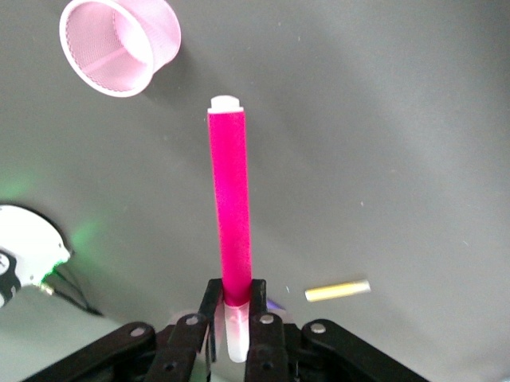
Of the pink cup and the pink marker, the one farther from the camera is the pink cup.
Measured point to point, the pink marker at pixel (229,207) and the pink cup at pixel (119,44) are 34.4 cm apart.
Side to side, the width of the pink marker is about 1.3 cm.
